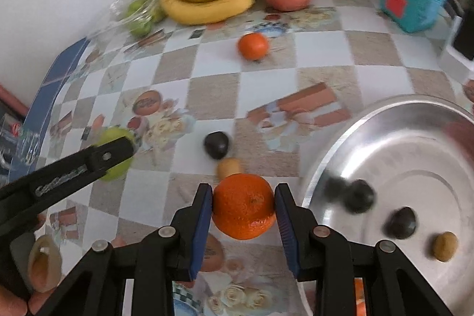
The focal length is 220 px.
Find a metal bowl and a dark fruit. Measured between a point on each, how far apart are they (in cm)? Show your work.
Metal bowl: at (425, 155), depth ~ 16.0 cm
Dark fruit: at (216, 142), depth ~ 21.2 cm
Gap across the image ~ 20.0 cm
Depth gap = 21.2 - 16.0 = 5.2 cm
Straight-line distance = sqrt(gap across the image**2 + depth gap**2) = sqrt(20.0**2 + 5.2**2) = 20.7 cm
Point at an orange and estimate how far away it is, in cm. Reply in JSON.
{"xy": [243, 210], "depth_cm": 11.9}
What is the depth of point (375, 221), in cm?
15.6
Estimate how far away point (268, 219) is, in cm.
12.2
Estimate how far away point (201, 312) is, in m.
0.157
